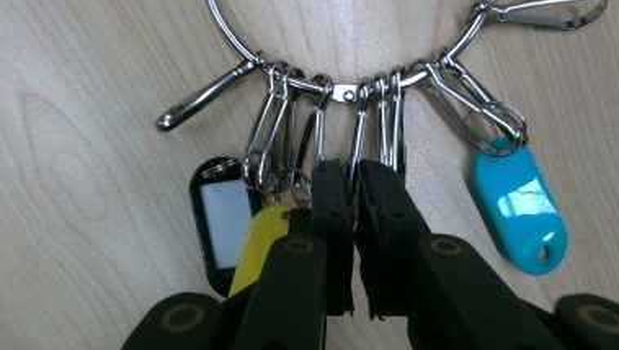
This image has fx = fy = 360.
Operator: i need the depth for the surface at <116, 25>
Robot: 10.6 centimetres
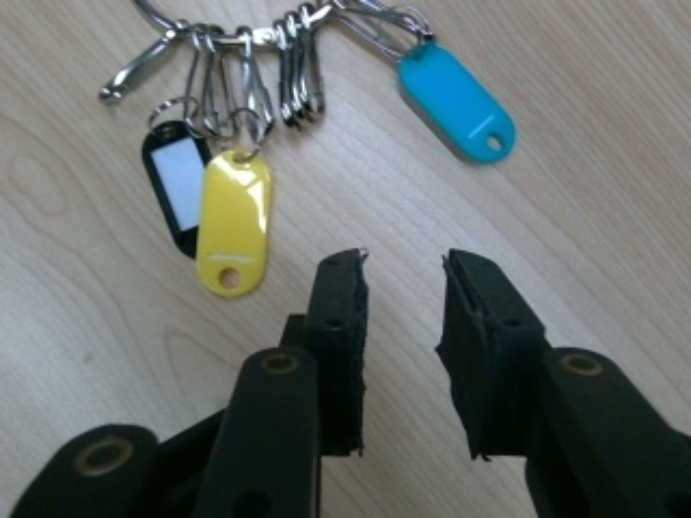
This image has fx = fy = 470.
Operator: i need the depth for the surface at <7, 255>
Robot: 15.5 centimetres
